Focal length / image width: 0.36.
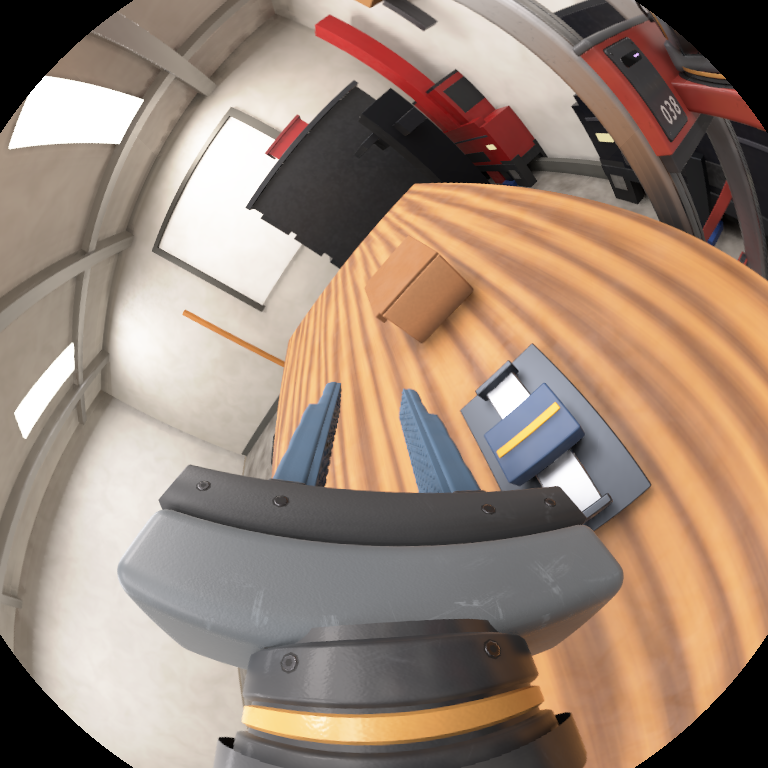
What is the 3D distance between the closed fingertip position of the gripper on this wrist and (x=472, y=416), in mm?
152

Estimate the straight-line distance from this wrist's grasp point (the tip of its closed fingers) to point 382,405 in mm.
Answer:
273

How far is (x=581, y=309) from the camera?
253mm

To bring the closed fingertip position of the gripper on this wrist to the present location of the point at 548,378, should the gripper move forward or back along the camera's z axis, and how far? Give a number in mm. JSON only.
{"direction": "forward", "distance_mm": 41}

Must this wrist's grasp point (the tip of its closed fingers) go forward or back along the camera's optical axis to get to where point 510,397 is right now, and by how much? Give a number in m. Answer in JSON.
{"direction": "forward", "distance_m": 0.059}

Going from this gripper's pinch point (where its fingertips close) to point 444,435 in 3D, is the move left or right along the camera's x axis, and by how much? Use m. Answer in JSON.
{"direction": "right", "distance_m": 0.041}

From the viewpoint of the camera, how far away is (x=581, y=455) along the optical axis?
0.192 metres

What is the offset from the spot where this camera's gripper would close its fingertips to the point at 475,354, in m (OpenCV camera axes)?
(0.134, -0.053, 0.153)

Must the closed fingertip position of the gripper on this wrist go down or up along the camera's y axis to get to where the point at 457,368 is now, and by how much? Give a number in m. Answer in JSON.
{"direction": "up", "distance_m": 0.034}

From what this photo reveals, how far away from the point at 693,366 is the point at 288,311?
139.63 inches

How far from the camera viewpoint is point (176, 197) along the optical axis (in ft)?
6.364

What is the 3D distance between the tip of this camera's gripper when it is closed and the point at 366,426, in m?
0.290

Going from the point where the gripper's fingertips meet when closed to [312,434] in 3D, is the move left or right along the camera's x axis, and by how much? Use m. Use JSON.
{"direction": "left", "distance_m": 0.023}

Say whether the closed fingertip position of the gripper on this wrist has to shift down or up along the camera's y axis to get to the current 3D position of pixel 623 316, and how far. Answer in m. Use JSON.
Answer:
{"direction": "up", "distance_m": 0.083}

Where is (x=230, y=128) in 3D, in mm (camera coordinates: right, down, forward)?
(-1592, -2649, 1657)

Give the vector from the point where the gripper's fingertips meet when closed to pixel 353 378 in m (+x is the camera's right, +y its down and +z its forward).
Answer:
(-0.058, -0.025, 0.401)

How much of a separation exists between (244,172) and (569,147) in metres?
3.011

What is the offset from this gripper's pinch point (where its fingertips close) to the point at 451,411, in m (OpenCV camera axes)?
(0.098, 0.024, 0.145)

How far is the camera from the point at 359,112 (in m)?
1.211

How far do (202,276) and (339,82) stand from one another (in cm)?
270.6
